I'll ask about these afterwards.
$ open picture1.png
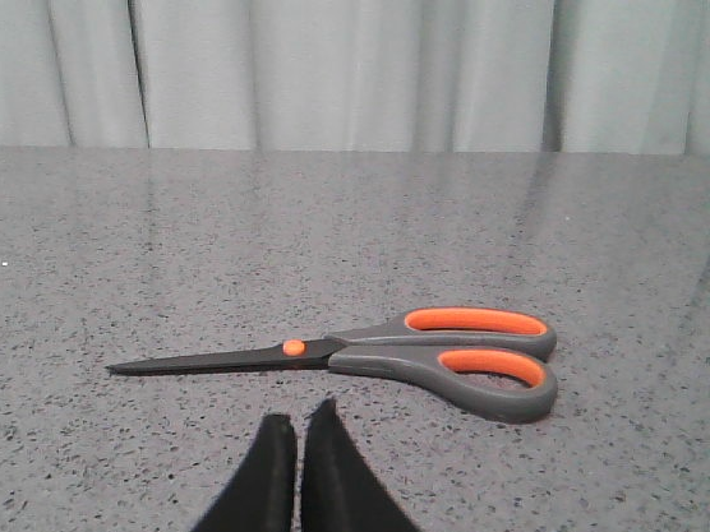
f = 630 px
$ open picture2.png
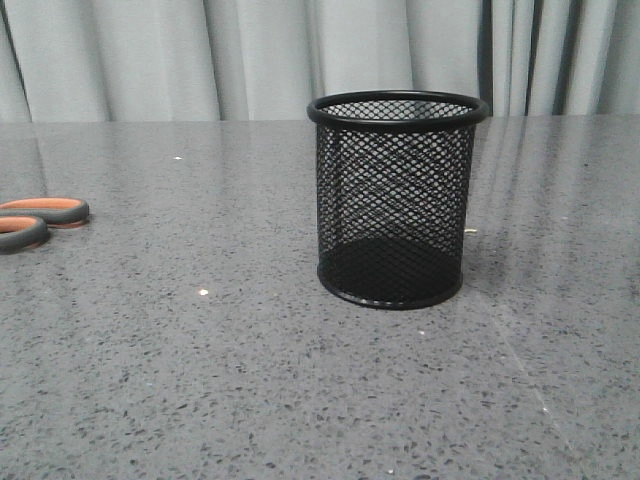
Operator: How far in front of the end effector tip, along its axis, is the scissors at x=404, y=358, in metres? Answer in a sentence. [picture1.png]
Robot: Along the gripper's pointing direction, the scissors at x=404, y=358 lies ahead of the fingertips by 0.145 metres.
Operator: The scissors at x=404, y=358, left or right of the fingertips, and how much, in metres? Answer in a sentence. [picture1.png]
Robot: The arm's lateral step to align the jaws with the scissors at x=404, y=358 is 0.046 metres to the right.
